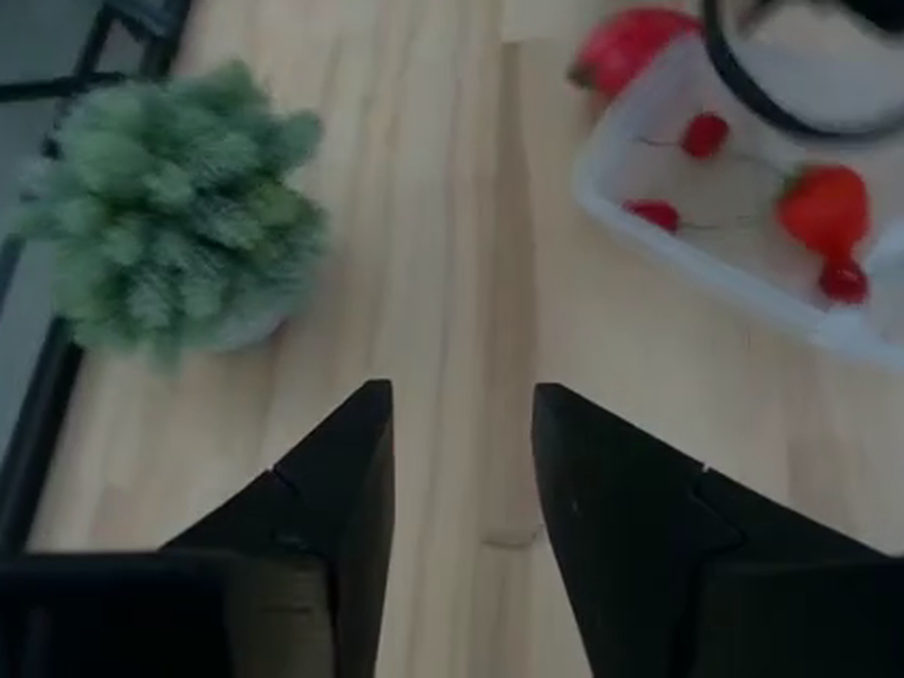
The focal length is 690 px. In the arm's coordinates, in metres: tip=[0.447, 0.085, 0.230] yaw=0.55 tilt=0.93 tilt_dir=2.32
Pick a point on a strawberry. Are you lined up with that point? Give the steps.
Strawberry: at (825, 199)
Where the gripper would land, going straight down: (563, 614)
Error right in the picture ≈ 0.144 m
Error up in the picture ≈ 0.166 m
Picture right, in the arm's axes = (cos(yaw), sin(yaw)) = (cos(0.55), sin(0.55)) = (0.853, 0.523)
Picture up, in the arm's axes = (-sin(yaw), cos(yaw)) = (-0.523, 0.853)
Move = error right × picture right + error up × picture up = 0.144 × (0.853, 0.523) + 0.166 × (-0.523, 0.853) = (0.036, 0.217) m
New position = tip + move = (0.447, 0.085) + (0.036, 0.217) = (0.483, 0.302) m
Length of the move = √(0.036² + 0.217²) = 0.220 m
Lined up (within 0.02 m)? 0.220 ≥ 0.02, so no
